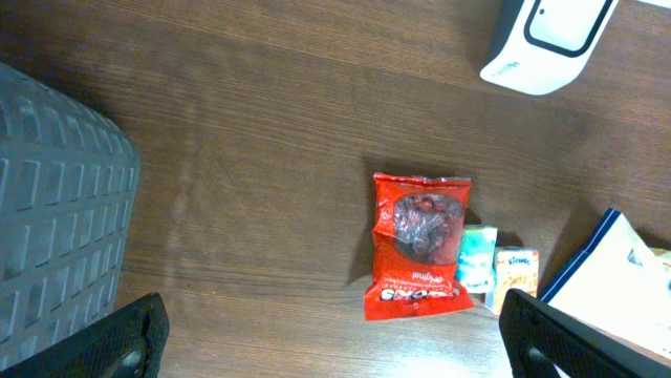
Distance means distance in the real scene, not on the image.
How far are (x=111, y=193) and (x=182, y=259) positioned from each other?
11.8 cm

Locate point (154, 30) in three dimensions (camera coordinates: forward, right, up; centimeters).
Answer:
(36.6, -19.9, 17.2)

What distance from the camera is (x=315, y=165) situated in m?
0.39

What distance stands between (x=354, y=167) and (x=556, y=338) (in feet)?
1.07

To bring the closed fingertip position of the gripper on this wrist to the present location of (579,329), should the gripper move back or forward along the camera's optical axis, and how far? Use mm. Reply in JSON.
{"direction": "back", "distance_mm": 25}

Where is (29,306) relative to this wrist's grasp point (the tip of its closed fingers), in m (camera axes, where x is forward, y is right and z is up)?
(0.100, -0.178, -0.034)

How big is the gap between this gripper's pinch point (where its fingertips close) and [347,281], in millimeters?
310

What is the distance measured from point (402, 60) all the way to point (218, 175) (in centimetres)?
24.7

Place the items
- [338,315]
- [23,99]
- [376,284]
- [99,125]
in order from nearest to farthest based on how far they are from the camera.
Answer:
[23,99] → [99,125] → [376,284] → [338,315]

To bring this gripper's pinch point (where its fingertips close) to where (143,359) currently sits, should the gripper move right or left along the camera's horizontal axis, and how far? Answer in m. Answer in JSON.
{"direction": "left", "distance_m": 0.048}

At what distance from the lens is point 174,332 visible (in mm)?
379

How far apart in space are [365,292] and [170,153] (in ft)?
0.89

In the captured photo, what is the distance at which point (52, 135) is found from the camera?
0.19m

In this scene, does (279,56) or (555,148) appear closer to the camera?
(279,56)

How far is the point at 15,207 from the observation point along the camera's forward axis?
16.8 centimetres

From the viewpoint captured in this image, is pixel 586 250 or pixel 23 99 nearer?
pixel 23 99

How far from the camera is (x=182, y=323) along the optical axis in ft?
1.25

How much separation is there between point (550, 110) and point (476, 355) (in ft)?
1.03

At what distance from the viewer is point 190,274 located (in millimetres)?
378

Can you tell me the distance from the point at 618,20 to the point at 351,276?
453mm

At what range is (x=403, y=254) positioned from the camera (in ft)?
1.22

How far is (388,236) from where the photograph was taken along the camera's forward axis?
378mm

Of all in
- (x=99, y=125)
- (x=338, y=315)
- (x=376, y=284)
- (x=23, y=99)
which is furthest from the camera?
(x=338, y=315)

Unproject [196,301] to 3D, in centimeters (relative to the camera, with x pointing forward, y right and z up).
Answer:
(38.0, -15.8, -12.5)

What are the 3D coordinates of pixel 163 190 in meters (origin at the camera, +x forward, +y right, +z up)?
(0.372, -0.192, -0.001)

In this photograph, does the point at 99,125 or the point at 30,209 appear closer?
the point at 30,209

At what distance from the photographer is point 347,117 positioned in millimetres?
389
